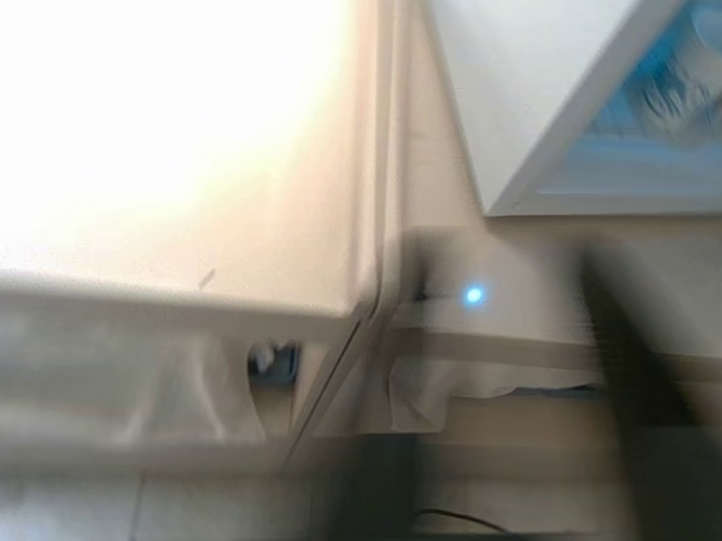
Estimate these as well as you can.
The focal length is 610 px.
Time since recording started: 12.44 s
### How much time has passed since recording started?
12.44 s

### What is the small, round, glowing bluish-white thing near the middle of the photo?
It is a small light, which looks like an indicator light.

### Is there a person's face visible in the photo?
No, no face is visible in the photo.

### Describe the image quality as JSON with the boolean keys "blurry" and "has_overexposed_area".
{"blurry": true, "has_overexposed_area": true}

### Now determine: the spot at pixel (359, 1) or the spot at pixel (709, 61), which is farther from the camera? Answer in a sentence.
Of the spot at pixel (359, 1) and the spot at pixel (709, 61), the one sitting further away is the spot at pixel (359, 1).

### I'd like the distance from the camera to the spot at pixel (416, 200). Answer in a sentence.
By my estimate, the spot at pixel (416, 200) is 55.3 cm from the camera.

